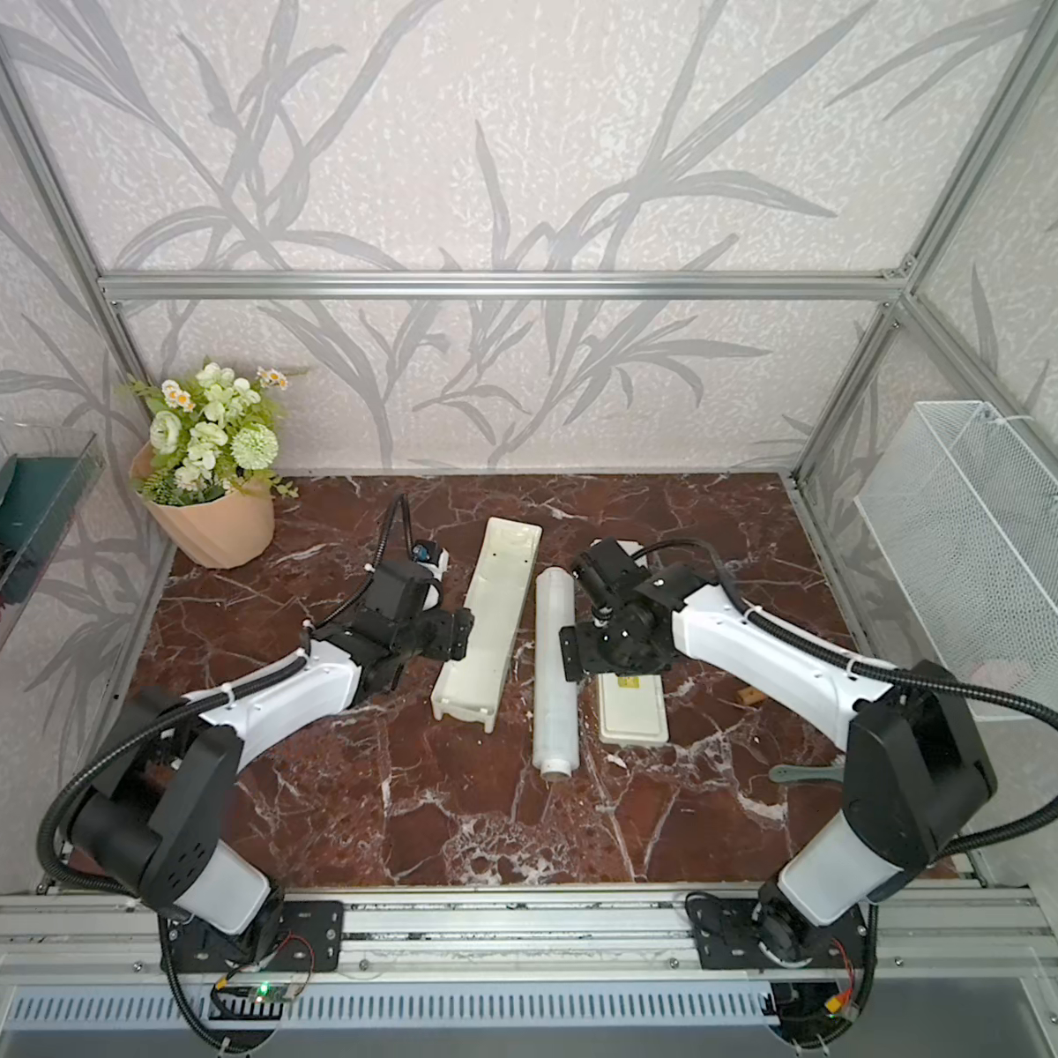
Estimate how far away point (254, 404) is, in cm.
88.2
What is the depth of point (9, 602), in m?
0.641
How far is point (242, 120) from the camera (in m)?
0.814
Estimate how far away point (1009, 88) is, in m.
0.768
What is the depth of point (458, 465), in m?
1.266
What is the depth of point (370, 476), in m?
1.240
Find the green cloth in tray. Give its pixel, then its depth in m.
(22, 516), 0.740 m
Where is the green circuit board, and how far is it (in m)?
(269, 991), 0.720 m
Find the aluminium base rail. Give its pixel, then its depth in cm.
(925, 938), 76.4 cm
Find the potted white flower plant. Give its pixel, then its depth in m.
(204, 465), 0.885 m
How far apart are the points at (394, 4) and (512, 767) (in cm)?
93.6
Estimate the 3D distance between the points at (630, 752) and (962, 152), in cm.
89.7
